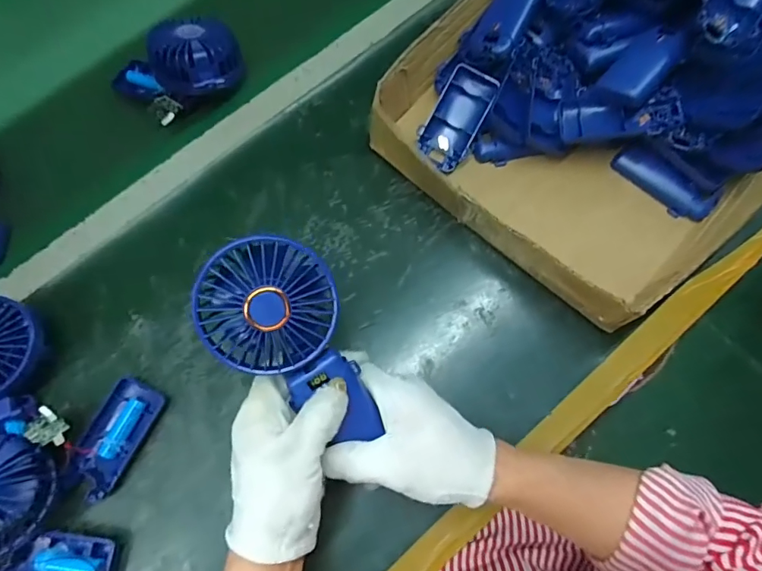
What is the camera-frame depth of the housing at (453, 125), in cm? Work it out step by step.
Edge pixels: (481, 72), (434, 163)
True size across the view ~ 9.9 cm
Size in pixels = sqrt((481 - 434)**2 + (163 - 72)**2) = 102 px
Focal length ~ 460 px
Distance from the camera = focal length * true size / size in pixels = 460 * 9.9 / 102 = 44.6 cm
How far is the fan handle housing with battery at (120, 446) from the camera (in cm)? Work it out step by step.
Edge pixels: (156, 389), (88, 500)
True size across the view ~ 10.9 cm
Size in pixels = sqrt((156 - 88)**2 + (500 - 389)**2) = 130 px
Distance from the camera = focal length * true size / size in pixels = 460 * 10.9 / 130 = 38.6 cm
